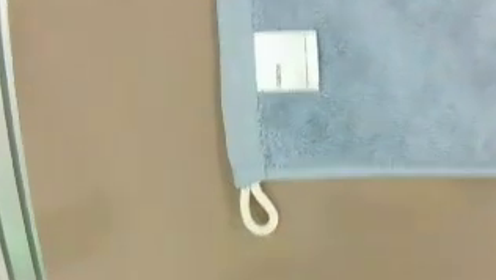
Edge to edge, how wide is the white label, in mm? 32 millimeters or so.
What's the depth of the white label in this frame, in mm? Approximately 295 millimeters.
